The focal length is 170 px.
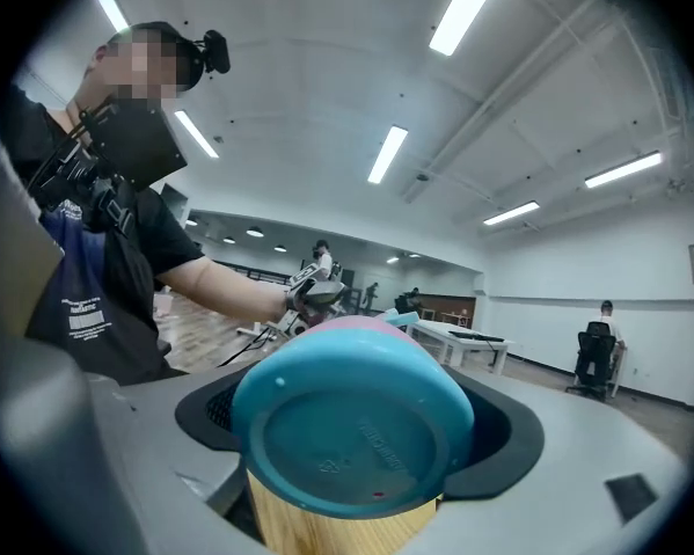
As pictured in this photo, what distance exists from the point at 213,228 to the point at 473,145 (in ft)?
33.740

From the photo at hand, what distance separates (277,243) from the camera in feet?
24.796

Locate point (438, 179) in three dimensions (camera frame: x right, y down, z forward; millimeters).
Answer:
(2667, -2901, 4394)

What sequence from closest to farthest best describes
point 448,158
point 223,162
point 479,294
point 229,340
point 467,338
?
point 467,338 < point 229,340 < point 448,158 < point 223,162 < point 479,294

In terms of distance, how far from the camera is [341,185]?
18.415 feet

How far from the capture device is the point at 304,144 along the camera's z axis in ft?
13.889

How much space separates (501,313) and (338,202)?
7.277 metres

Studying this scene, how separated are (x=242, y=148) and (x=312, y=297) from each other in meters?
6.702

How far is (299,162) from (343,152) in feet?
5.267

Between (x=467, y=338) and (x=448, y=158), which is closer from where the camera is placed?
(x=467, y=338)

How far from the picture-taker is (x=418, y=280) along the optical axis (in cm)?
806.5

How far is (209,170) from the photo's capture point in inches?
194.94

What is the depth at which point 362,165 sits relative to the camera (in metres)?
4.780

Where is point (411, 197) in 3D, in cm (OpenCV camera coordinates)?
(222.3, -276.3, 552.1)

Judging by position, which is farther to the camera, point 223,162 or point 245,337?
point 223,162

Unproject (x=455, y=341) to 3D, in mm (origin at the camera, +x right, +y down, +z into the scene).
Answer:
(923, 541, 1292)

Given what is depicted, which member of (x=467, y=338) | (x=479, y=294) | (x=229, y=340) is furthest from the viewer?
(x=479, y=294)

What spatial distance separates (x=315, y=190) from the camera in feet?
18.216

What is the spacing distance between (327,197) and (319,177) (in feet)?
2.475

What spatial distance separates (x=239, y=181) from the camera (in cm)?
518.9

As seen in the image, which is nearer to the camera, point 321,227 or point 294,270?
point 321,227

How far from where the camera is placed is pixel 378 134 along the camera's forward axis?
355.8 cm

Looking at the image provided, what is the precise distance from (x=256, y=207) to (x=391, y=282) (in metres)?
6.318
